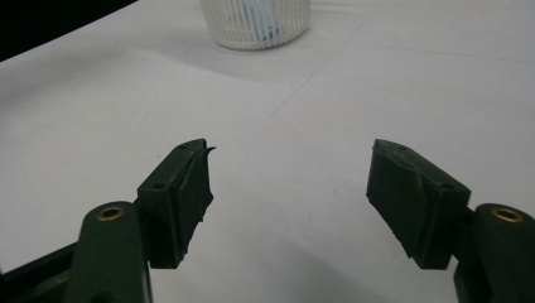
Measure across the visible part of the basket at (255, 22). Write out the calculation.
Physical span ≈ 11.8 cm
Edge pixels: (207, 25), (309, 25)
Apparent span = 309 − 207 = 102 px
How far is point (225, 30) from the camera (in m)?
0.30
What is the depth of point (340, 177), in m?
0.16
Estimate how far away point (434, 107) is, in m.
0.19
